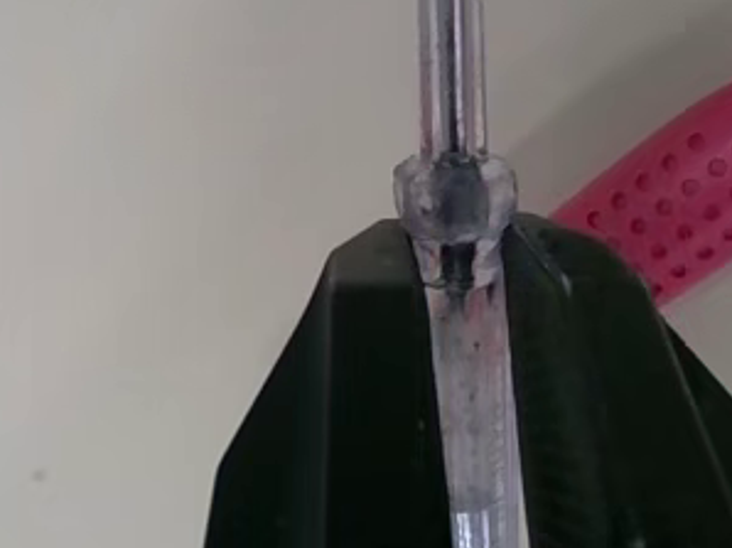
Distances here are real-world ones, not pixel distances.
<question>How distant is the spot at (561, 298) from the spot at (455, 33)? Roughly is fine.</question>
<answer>3 cm</answer>
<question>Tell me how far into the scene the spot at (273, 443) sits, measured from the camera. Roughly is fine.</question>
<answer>7 cm</answer>
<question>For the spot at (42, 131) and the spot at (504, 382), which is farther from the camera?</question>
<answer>the spot at (42, 131)</answer>
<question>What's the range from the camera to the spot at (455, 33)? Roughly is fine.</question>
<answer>10 cm</answer>
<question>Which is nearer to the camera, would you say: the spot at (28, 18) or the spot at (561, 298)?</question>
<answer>the spot at (561, 298)</answer>
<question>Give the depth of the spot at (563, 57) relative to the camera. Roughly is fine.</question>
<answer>15 cm</answer>
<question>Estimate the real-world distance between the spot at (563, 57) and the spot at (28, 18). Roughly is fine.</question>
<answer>9 cm</answer>
